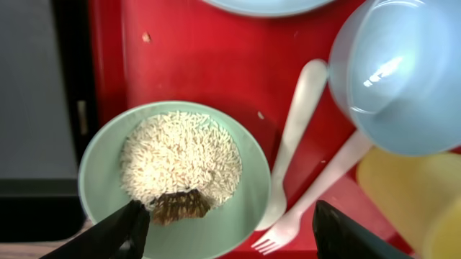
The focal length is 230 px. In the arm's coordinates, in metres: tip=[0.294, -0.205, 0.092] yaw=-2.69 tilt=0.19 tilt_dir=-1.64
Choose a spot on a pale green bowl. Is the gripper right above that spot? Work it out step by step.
Pale green bowl: pixel (199, 238)
Spot straight below the gripper: (218, 139)
Offset right in the image ≈ -0.017 m
Offset up in the image ≈ -0.071 m
Image right, in the arm's axes = (cos(yaw), sin(yaw)) = (cos(-2.69), sin(-2.69)) = (-0.900, -0.436)
Image up, in the arm's axes = (-sin(yaw), cos(yaw)) = (0.436, -0.900)
Move = offset right * image right + offset up * image up = -0.017 * (-0.900, -0.436) + (-0.071) * (0.436, -0.900) = (-0.016, 0.071) m
Goal = tip + move = (0.294, -0.205) + (-0.016, 0.071) = (0.278, -0.134) m
Distance to move = sqrt((-0.016)^2 + 0.071^2) = 0.073 m
Lined up (within 0.02 m)? 0.073 >= 0.02, so no
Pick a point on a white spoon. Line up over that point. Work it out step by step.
White spoon: pixel (314, 74)
Spot straight below the gripper: (218, 139)
Offset right in the image ≈ 0.074 m
Offset up in the image ≈ 0.050 m
Image right, in the arm's axes = (cos(yaw), sin(yaw)) = (cos(-2.69), sin(-2.69)) = (-0.900, -0.436)
Image up, in the arm's axes = (-sin(yaw), cos(yaw)) = (0.436, -0.900)
Move = offset right * image right + offset up * image up = 0.074 * (-0.900, -0.436) + 0.050 * (0.436, -0.900) = (-0.045, -0.077) m
Goal = tip + move = (0.294, -0.205) + (-0.045, -0.077) = (0.249, -0.282) m
Distance to move = sqrt((-0.045)^2 + (-0.077)^2) = 0.089 m
Lined up before moving (within 0.02 m)? 0.089 >= 0.02, so no
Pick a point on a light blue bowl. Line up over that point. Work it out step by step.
Light blue bowl: pixel (396, 56)
Spot straight below the gripper: (218, 139)
Offset right in the image ≈ 0.139 m
Offset up in the image ≈ 0.064 m
Image right, in the arm's axes = (cos(yaw), sin(yaw)) = (cos(-2.69), sin(-2.69)) = (-0.900, -0.436)
Image up, in the arm's axes = (-sin(yaw), cos(yaw)) = (0.436, -0.900)
Move = offset right * image right + offset up * image up = 0.139 * (-0.900, -0.436) + 0.064 * (0.436, -0.900) = (-0.097, -0.118) m
Goal = tip + move = (0.294, -0.205) + (-0.097, -0.118) = (0.197, -0.323) m
Distance to move = sqrt((-0.097)^2 + (-0.118)^2) = 0.153 m
Lined up before moving (within 0.02 m)? 0.153 >= 0.02, so no
